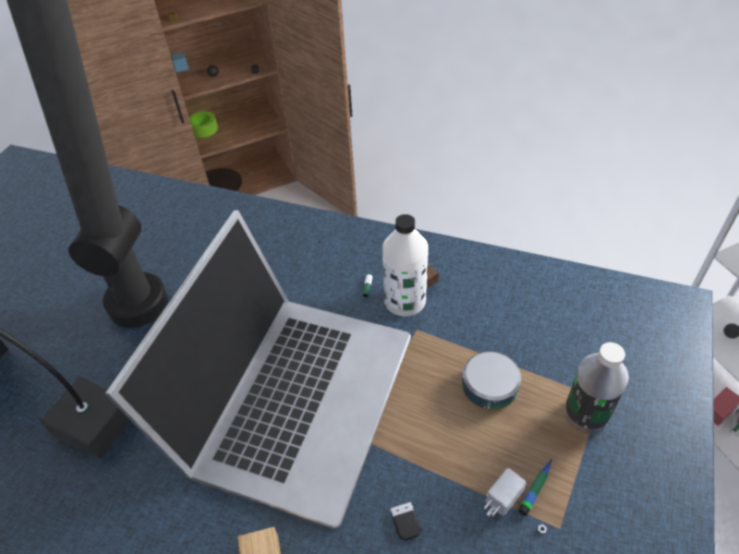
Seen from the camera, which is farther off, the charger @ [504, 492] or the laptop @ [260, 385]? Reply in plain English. Farther: the laptop
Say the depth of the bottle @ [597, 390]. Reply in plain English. About 83.3 cm from the camera.
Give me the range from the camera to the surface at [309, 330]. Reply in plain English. The depth is 104.0 cm.
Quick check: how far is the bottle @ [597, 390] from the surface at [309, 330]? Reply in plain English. Estimated: 44.9 cm.
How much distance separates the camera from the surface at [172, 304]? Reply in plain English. 83.6 cm.
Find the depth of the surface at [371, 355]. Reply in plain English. The surface at [371, 355] sits about 100.4 cm away.
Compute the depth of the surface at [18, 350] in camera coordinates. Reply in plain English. The surface at [18, 350] sits about 105.2 cm away.
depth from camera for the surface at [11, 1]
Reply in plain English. Around 66.5 cm.
